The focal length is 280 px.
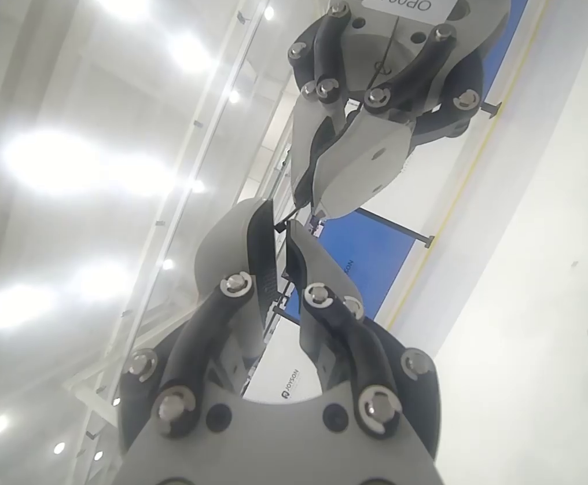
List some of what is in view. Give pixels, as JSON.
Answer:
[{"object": "zip tie", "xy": [286, 220]}]

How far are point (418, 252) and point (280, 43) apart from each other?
4690mm

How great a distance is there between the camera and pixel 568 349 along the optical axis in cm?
29.6

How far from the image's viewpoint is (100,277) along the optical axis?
4.272 metres

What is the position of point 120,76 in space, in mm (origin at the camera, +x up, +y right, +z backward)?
(2122, -2224, -3254)

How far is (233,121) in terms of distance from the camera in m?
5.004

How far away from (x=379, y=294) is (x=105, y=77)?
422.3 cm

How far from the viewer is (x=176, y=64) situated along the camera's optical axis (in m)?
3.797

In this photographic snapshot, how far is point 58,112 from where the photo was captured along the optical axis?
289.4cm

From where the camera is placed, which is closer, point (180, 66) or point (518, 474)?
point (518, 474)

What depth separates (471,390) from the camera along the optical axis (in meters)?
0.421

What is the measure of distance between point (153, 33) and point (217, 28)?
112.4 cm

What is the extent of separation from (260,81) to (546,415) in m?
5.882

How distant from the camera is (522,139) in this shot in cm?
208.8

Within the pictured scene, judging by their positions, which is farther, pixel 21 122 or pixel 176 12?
pixel 176 12

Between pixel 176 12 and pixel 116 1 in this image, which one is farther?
pixel 176 12

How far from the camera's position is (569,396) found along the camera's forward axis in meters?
0.271

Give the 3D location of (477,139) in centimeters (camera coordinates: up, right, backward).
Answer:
(109.0, 194.2, -288.5)
